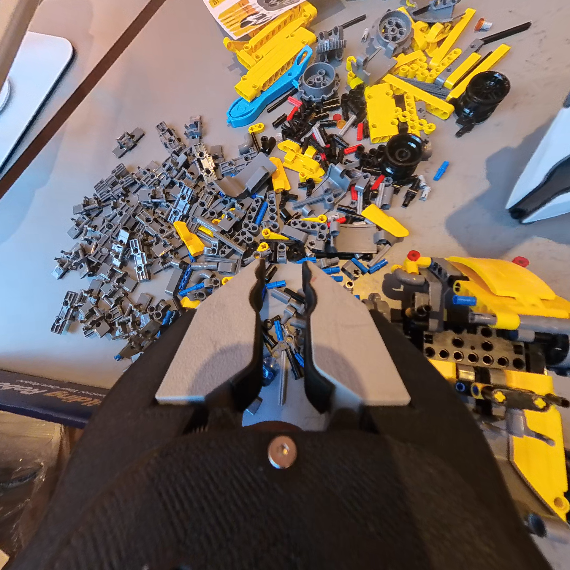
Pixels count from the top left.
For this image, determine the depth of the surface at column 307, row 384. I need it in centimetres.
7.6 cm.
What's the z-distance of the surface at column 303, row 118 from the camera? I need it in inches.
I'd say 8.9 in.
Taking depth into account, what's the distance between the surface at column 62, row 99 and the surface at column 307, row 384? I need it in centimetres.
~42.1 cm
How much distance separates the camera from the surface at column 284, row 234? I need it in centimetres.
Depth: 20.5 cm.
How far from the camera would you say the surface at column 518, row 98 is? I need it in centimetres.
About 20.8 cm.
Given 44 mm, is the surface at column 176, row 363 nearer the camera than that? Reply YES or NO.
NO
